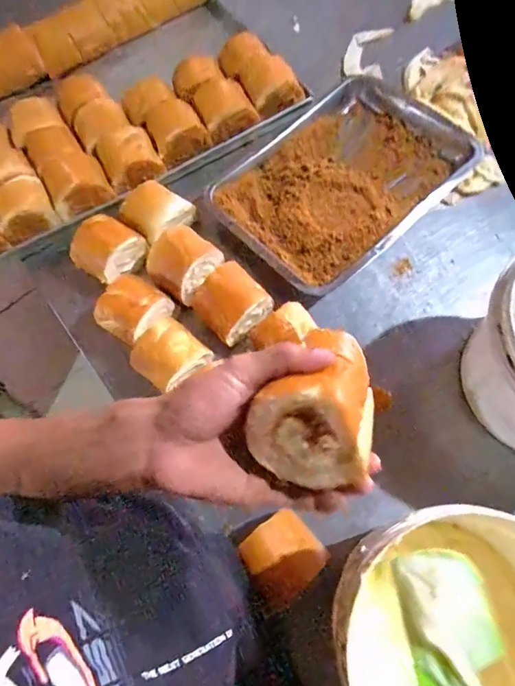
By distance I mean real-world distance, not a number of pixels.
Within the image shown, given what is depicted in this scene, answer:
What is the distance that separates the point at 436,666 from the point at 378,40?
0.905 m

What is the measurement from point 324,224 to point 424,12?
1.713ft

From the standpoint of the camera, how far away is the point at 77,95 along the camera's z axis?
27.24 inches

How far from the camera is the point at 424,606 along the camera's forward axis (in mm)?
250

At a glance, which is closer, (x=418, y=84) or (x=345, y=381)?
(x=345, y=381)

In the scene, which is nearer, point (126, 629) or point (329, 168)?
point (126, 629)

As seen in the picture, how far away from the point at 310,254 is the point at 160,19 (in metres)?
0.608

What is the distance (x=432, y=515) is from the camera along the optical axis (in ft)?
1.062

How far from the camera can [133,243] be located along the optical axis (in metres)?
0.616

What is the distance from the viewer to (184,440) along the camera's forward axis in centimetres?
26.6

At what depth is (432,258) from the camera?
61.9 centimetres

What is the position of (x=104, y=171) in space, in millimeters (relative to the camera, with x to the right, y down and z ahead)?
(-224, -252, 639)

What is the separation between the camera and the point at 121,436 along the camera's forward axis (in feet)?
0.884

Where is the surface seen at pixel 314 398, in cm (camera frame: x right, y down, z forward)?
(3.3, 3.2, 24.9)

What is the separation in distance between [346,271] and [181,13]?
2.166ft

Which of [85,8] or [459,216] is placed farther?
[85,8]

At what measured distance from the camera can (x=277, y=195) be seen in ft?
2.116

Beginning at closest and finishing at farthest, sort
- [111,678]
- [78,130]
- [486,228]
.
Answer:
1. [111,678]
2. [486,228]
3. [78,130]

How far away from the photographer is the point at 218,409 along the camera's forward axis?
26.8cm

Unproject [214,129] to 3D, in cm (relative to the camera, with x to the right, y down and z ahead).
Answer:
(-6.8, -33.8, 69.2)

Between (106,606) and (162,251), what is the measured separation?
1.440 ft

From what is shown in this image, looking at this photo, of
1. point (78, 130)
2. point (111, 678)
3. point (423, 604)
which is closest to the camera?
point (111, 678)

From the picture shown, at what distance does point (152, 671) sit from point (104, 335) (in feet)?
1.644
